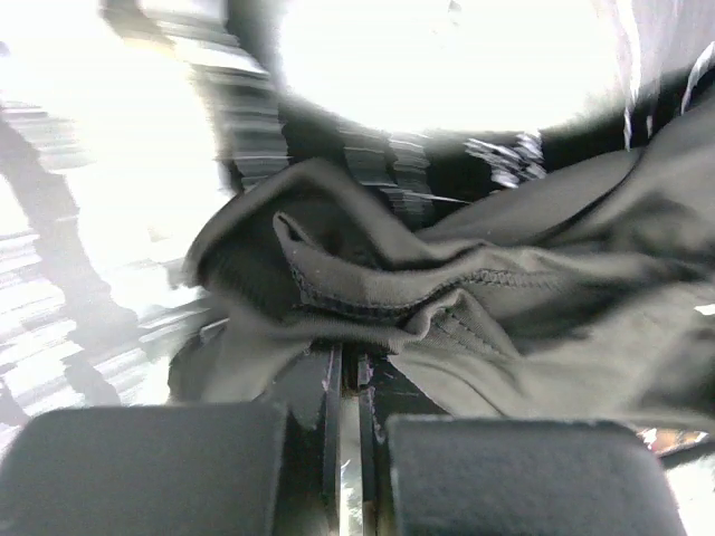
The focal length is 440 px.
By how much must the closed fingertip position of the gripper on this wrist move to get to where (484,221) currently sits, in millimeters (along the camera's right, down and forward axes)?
(49, -38, 14)

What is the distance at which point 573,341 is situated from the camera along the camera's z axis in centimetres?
19.8

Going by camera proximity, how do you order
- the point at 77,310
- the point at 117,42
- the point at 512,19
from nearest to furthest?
the point at 117,42 → the point at 512,19 → the point at 77,310

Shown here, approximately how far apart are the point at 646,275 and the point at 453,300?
0.328 ft

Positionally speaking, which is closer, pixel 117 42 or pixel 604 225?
pixel 117 42

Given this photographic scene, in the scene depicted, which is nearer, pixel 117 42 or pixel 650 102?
pixel 117 42

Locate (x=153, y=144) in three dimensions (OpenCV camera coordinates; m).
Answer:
(-0.064, -0.040, 0.134)

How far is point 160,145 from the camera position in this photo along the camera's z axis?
135mm

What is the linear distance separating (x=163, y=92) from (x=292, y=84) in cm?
3.8

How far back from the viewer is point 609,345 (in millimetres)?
208

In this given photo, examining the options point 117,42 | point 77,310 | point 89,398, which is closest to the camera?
point 117,42

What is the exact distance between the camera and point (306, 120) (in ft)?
0.46

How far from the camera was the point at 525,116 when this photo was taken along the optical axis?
0.547ft

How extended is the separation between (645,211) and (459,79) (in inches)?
3.96

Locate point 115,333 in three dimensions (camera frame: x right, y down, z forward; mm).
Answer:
(-97, 24, 173)

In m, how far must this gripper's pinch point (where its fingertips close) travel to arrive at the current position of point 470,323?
0.05

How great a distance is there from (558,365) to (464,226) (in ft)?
0.31

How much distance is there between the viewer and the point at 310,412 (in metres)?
0.07

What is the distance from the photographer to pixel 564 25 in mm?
148

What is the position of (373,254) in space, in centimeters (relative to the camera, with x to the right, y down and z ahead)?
(0.5, -0.6, 14.6)

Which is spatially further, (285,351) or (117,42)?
(285,351)

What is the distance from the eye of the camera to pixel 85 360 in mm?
177

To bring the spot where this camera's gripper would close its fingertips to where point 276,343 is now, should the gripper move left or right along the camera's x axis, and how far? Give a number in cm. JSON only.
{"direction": "left", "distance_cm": 2.6}

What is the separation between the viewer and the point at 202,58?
0.12 meters

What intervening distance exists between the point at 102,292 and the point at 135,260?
0.064 feet

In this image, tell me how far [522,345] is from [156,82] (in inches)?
6.72

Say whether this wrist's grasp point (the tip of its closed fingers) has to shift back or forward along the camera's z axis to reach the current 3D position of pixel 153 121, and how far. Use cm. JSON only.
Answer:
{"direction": "back", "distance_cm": 1.9}
